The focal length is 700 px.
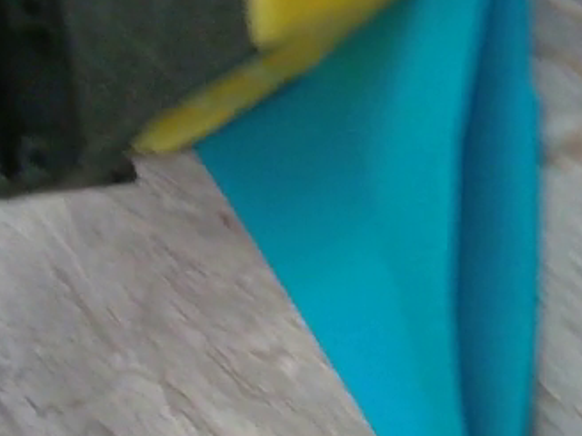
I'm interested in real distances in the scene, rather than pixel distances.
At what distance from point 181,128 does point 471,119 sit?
54mm

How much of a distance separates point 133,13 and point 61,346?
0.17 meters

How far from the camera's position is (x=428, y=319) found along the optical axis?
0.14 m

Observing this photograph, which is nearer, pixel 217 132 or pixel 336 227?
pixel 336 227

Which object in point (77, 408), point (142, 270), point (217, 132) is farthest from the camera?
point (77, 408)

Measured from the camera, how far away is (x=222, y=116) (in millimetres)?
142

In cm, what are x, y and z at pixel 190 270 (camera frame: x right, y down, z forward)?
(-2.8, 1.5, 19.3)

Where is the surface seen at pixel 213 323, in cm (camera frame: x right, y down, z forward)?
(-2.1, 2.9, 18.7)

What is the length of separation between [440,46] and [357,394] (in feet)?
0.25

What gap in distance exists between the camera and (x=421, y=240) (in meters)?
0.14

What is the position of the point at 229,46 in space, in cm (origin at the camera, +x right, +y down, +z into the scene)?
(-1.0, -2.7, 11.1)

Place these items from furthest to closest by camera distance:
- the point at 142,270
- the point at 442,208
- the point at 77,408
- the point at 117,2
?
the point at 77,408 → the point at 142,270 → the point at 442,208 → the point at 117,2

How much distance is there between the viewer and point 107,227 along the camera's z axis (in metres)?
0.22

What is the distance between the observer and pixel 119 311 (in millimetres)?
220

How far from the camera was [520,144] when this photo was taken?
0.404ft

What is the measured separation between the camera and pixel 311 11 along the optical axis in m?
0.11

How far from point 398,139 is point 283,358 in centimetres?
6.3

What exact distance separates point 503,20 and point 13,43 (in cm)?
8.7

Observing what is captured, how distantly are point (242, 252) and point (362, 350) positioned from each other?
4.4 cm

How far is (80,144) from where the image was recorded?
0.12 meters

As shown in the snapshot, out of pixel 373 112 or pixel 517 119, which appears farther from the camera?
pixel 373 112

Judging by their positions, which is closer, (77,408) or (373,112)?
(373,112)

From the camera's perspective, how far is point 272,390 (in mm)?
173
